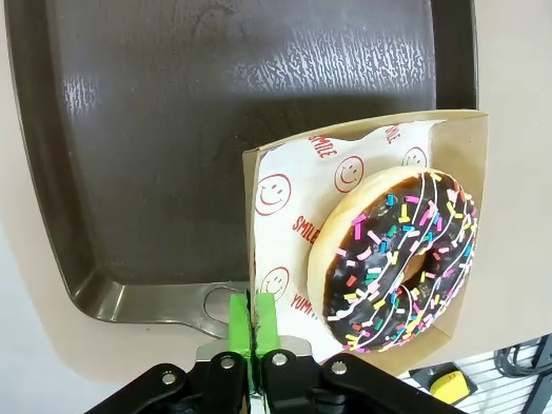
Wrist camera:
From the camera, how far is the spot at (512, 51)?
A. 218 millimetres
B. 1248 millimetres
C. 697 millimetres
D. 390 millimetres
A
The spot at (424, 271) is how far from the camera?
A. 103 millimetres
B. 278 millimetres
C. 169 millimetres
C
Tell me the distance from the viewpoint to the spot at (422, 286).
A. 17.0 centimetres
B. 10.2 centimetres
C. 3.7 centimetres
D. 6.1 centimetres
A
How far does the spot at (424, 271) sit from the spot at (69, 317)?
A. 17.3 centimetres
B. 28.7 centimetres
B
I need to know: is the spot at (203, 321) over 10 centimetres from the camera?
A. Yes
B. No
A
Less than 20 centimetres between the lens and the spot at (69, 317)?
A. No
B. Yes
A
